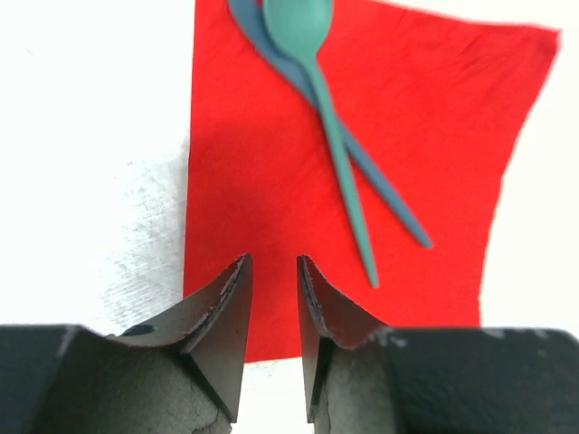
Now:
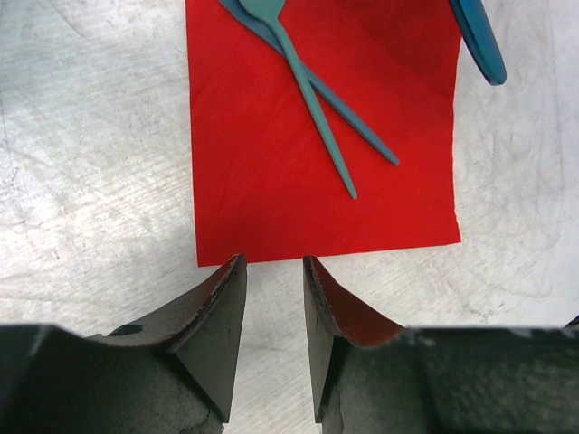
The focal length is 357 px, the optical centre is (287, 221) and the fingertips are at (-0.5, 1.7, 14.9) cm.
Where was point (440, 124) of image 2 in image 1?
[483, 204]
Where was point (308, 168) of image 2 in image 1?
[327, 250]
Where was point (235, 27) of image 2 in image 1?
[259, 66]
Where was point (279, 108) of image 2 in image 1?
[302, 175]
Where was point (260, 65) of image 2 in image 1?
[284, 119]
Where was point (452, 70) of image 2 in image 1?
[511, 141]
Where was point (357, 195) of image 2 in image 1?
[379, 284]
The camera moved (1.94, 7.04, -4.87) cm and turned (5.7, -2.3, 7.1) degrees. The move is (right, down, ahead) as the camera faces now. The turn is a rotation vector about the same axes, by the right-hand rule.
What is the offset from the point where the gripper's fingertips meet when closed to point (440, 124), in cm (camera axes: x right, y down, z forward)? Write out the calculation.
Match in image 1: (483, 204)
Lens distortion: small
Corrected for the turn = (483, 204) rotated by (-5.7, 2.3, -7.1) degrees = (500, 214)
Disparity in y = 214 − 124 = 90 px
Pixels from centre = 214 − 221 = -7 px
Depth = (focal length × move down − pixels from centre × move ahead) / disparity = (357 × 7.04 − (-7) × (-4.87)) / 90 = (2513.28 − 34.09) / 90 = 2479.19 / 90 = 27.5 cm
Right of the camera = (x − centre x) × depth / focal length = (440 − 287) × 27.5 / 357 = 11.8 cm
Down from the camera = (y − centre y) × depth / focal length = (124 − 221) × 27.5 / 357 = -7.5 cm
From the fingertips = (right, down, depth) − fingertips = (11.8, -7.5, 27.5) − (-0.5, 1.7, 14.9) = (12.3, -9.2, 12.6) cm
Is that point where the fingertips would close? no
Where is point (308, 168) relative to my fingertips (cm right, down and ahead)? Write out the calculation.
Match in image 1: (327, 250)
Lens distortion: small
Corrected for the turn = (327, 250) rotated by (-5.7, 2.3, -7.1) degrees = (348, 280)
Disparity in y = 280 − 168 = 112 px
Pixels from centre = 280 − 221 = 59 px
Depth = (focal length × move down − pixels from centre × move ahead) / disparity = (357 × 7.04 − 59 × (-4.87)) / 112 = (2513.28 − (-287.33)) / 112 = 2800.61 / 112 = 25.0 cm
Right of the camera = (x − centre x) × depth / focal length = (308 − 287) × 25.0 / 357 = 1.5 cm
Down from the camera = (y − centre y) × depth / focal length = (168 − 221) × 25.0 / 357 = -3.7 cm
From the fingertips = (right, down, depth) − fingertips = (1.5, -3.7, 25.0) − (-0.5, 1.7, 14.9) = (2.0, -5.4, 10.1) cm
Is that point where the fingertips would close? no
